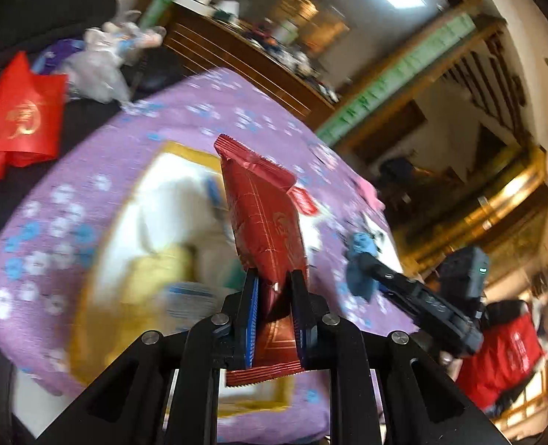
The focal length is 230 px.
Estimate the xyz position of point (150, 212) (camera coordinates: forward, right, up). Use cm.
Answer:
(22.4, -13.5, 1.1)

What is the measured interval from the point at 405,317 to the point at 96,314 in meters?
0.701

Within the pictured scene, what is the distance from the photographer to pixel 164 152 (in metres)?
0.268

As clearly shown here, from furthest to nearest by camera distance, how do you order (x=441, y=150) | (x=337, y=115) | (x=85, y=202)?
(x=441, y=150) → (x=337, y=115) → (x=85, y=202)

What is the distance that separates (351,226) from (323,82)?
1.033 metres

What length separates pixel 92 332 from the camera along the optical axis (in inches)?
4.73

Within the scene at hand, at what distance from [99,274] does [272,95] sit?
1.249 metres

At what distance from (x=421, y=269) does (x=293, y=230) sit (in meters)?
2.608

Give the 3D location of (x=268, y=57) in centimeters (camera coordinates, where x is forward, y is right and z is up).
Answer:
(96.4, -3.0, 86.9)

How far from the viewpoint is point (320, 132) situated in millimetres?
1456

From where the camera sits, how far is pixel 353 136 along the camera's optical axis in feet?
4.462

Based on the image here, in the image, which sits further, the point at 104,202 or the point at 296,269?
the point at 104,202

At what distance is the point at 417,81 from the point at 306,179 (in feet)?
3.952

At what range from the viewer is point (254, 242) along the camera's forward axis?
11.1 cm

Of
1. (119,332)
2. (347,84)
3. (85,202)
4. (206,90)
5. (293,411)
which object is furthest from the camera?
(347,84)

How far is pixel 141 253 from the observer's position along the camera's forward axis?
19.0cm

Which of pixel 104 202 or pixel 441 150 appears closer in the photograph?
pixel 104 202

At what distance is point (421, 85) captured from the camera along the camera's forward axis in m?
0.986

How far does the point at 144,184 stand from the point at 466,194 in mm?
2638

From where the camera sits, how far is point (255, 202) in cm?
12.1

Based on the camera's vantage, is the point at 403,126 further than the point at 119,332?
Yes

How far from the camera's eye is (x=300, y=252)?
0.418 ft

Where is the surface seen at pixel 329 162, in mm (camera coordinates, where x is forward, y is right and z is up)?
(727, 187, 201)
